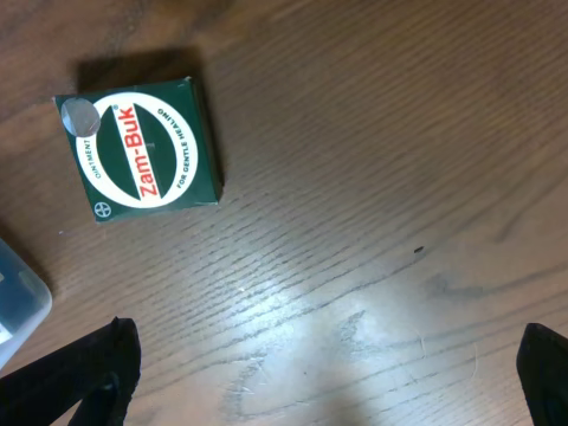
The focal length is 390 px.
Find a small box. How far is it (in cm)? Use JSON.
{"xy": [146, 160], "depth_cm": 18.1}
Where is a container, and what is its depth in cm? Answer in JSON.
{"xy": [1, 294], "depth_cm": 20.1}
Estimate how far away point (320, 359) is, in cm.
26.8
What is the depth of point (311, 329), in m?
0.259
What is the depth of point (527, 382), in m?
0.092
